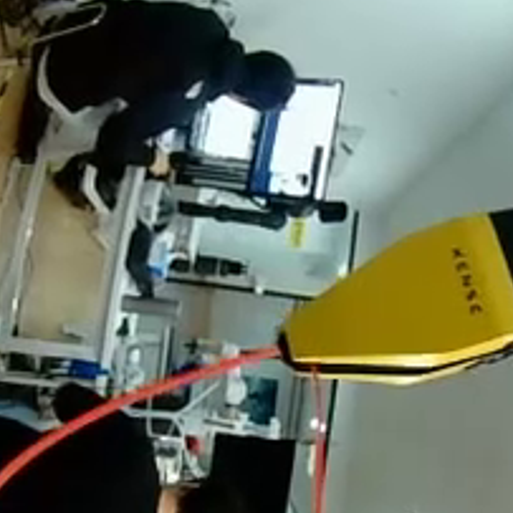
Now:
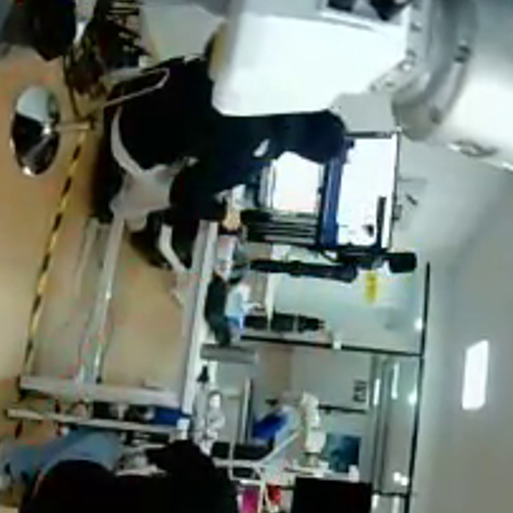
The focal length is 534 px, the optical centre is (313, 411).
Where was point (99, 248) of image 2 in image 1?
[21, 191]
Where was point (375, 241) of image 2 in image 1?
[308, 191]
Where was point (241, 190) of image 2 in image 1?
[172, 134]
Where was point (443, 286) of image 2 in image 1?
[370, 234]
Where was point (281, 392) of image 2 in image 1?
[201, 338]
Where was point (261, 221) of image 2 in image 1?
[191, 163]
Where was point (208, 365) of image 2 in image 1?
[128, 317]
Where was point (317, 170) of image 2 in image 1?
[253, 115]
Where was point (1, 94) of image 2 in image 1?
out of view
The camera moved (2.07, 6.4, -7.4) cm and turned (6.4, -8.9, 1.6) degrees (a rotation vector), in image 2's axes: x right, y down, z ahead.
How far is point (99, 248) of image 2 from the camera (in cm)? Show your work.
Same point in image 1: (21, 191)
Lens distortion: too large to triangulate
Estimated depth ≈ 249.8 cm
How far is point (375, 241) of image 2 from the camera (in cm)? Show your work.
Same point in image 1: (308, 191)
Lens distortion: too large to triangulate
Estimated depth ≈ 230.5 cm
